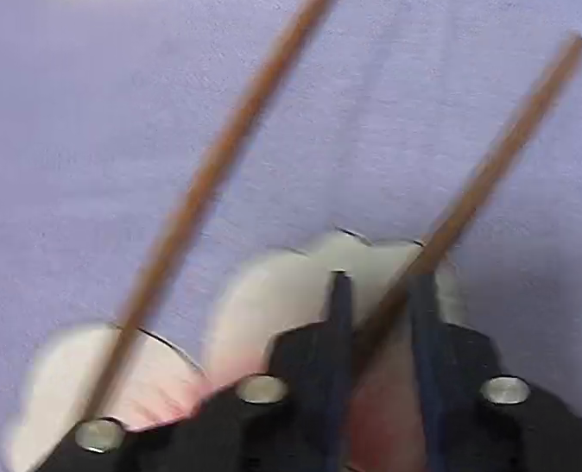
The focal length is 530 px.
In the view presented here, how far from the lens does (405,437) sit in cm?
12.0

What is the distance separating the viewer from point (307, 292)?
140 millimetres

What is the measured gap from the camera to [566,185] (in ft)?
0.468

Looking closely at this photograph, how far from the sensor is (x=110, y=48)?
0.193m

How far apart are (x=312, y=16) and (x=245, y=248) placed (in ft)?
0.302

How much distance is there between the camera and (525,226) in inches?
5.48

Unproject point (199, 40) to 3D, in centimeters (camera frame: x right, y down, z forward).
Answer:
(-3.6, -7.1, 18.8)

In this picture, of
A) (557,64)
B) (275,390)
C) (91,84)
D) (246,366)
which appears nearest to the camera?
(275,390)

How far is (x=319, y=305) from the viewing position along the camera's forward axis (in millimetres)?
138

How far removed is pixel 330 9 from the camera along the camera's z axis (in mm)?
186

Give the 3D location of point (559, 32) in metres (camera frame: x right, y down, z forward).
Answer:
(0.100, -0.075, 0.170)

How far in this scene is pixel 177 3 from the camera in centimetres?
20.0

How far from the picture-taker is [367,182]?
0.152m

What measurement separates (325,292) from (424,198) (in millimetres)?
40

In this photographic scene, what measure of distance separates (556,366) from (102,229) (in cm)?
13.3

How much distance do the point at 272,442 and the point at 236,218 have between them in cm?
8.4

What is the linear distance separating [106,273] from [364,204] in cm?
7.8

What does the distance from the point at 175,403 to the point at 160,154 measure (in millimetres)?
78

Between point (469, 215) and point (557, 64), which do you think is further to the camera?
point (557, 64)

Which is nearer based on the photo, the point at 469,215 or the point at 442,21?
the point at 469,215

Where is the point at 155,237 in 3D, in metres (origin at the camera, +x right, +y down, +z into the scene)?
(-0.040, 0.001, 0.152)

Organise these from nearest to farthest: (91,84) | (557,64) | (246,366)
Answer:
(246,366) < (557,64) < (91,84)

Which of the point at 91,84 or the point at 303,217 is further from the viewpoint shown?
the point at 91,84
